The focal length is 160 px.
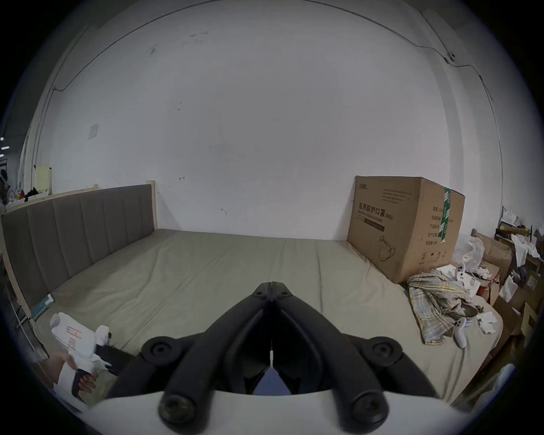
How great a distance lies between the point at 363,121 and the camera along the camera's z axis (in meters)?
0.942

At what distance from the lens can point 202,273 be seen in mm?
594

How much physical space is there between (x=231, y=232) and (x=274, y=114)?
870 mm

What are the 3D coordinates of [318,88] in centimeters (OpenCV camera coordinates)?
(33.3, -93.7, 88.6)

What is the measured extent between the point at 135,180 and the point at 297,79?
4.895 feet

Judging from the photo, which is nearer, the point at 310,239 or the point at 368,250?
the point at 368,250

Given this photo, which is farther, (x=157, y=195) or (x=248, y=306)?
(x=157, y=195)

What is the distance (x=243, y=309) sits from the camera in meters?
0.078

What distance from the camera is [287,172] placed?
1.032 meters

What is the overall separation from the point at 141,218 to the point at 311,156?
124.1 cm

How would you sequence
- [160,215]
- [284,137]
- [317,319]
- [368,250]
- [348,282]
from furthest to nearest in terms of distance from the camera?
[160,215]
[284,137]
[368,250]
[348,282]
[317,319]

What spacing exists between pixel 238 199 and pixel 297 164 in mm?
456

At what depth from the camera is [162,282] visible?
1.597ft

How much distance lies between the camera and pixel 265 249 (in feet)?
2.951

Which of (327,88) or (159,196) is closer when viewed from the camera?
(327,88)

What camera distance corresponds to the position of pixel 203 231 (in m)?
1.110

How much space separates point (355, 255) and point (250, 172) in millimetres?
846

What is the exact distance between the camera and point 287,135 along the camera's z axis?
0.975 m

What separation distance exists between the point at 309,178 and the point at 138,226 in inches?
47.51

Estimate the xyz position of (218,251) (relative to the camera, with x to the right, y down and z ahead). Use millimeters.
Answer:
(-287, 179, 824)

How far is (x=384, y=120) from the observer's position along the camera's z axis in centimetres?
93.1

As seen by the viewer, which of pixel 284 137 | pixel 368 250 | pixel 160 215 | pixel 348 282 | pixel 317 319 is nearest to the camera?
pixel 317 319

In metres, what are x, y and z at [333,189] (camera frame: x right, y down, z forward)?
(0.429, -0.195, 1.063)
